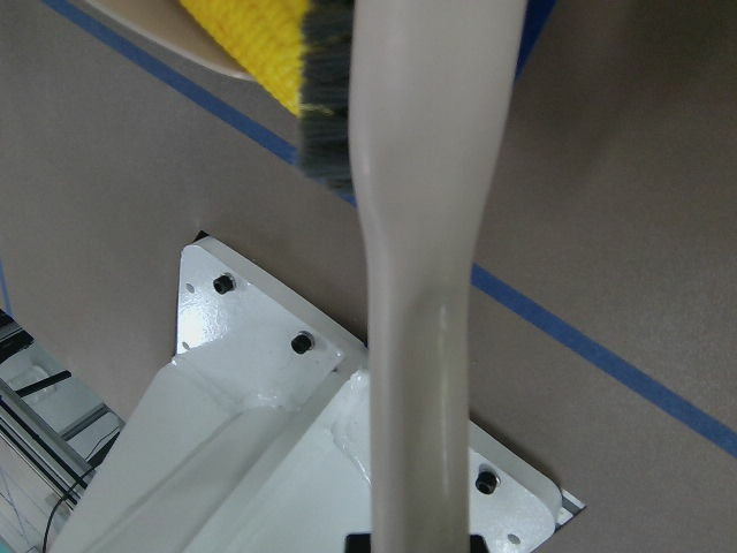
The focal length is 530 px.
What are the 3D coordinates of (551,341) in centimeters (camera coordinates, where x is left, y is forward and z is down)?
(-7.8, 22.9, 2.9)

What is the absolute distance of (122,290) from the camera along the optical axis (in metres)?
0.421

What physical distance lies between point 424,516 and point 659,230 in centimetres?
14.0

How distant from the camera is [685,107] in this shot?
0.163 meters

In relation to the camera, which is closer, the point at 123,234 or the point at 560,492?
the point at 560,492

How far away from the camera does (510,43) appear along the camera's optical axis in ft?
0.307

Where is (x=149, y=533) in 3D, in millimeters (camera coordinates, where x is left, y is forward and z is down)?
(112, 270, 132)

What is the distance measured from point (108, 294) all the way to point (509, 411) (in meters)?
0.337

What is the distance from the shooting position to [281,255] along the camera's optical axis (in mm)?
298

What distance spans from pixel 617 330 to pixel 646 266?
3.0cm

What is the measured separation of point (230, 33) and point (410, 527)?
0.455ft

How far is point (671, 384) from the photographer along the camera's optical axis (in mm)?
208

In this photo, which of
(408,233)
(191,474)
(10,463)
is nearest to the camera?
(408,233)

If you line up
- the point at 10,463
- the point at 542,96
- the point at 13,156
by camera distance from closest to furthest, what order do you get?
the point at 542,96, the point at 13,156, the point at 10,463

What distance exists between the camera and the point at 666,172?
0.572 ft

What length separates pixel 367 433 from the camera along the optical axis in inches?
12.21

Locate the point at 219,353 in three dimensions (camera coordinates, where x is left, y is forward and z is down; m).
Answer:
(0.101, 0.358, 0.053)

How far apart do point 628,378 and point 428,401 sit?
0.512 feet

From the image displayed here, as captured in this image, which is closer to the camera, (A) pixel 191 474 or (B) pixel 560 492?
(B) pixel 560 492

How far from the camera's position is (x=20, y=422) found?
1097 mm

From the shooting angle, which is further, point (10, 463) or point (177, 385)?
point (10, 463)

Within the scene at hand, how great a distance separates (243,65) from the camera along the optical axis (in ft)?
0.532

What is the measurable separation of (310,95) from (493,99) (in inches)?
1.65
